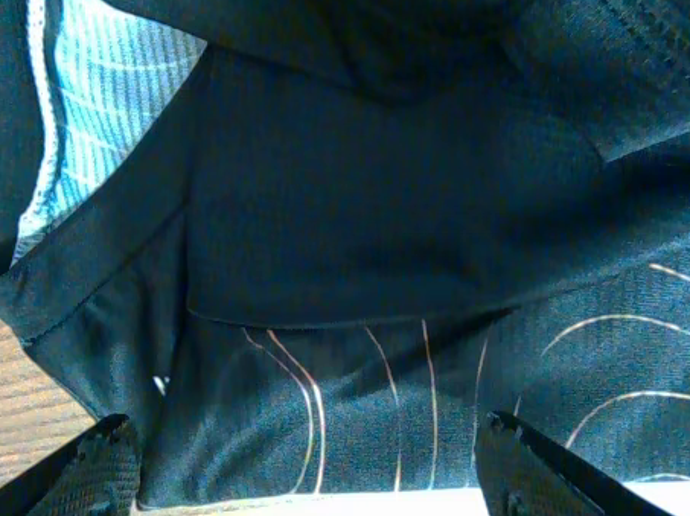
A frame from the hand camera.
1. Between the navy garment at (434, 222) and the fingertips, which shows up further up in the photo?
the navy garment at (434, 222)
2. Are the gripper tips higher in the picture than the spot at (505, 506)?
yes
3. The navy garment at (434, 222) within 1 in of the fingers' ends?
no
